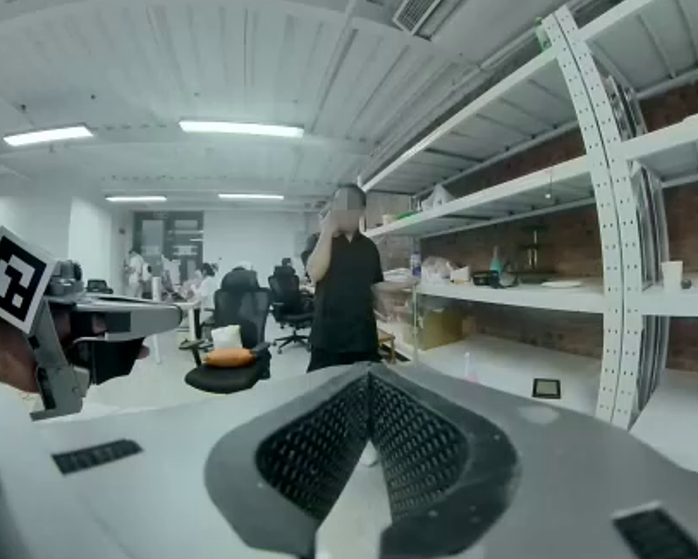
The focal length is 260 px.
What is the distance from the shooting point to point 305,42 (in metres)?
1.533

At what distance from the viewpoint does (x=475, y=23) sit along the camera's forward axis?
981 millimetres

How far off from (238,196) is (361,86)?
137.72 inches

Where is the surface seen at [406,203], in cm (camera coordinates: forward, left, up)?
(279.9, -65.0, 85.2)

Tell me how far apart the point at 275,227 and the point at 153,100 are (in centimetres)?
352.9

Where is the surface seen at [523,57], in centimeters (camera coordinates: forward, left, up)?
(110.1, -112.9, 142.2)

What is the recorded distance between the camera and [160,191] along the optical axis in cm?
432.9

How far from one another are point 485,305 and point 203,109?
3.406m

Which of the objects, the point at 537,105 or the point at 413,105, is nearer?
the point at 537,105

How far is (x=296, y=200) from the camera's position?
5410 mm

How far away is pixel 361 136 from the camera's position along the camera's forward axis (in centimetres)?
319.0

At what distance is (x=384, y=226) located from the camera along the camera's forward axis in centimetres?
188.9

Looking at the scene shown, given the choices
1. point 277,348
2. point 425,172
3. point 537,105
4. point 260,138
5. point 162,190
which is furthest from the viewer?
point 162,190

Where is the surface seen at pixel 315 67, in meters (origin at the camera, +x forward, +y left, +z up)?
(1.851, 0.334, 1.850)

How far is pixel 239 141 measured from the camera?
3154 millimetres

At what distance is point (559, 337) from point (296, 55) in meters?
2.811

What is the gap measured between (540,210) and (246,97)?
2.818 meters

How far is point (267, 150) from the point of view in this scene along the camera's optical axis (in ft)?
11.526

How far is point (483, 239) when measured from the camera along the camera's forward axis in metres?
1.755

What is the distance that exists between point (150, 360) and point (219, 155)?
3076mm

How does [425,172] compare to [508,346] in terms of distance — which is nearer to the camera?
[508,346]

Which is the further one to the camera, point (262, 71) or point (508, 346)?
point (262, 71)

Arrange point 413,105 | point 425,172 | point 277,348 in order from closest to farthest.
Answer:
point 425,172, point 413,105, point 277,348
